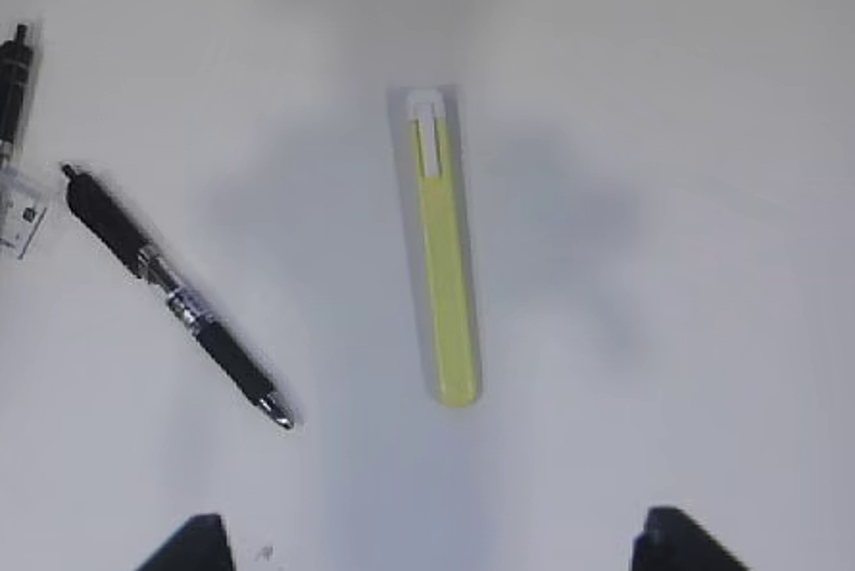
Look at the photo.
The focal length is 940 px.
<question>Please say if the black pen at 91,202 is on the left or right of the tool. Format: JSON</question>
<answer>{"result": "left"}</answer>
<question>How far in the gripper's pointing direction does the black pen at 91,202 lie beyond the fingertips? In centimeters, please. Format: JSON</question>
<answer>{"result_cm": 28.8}</answer>
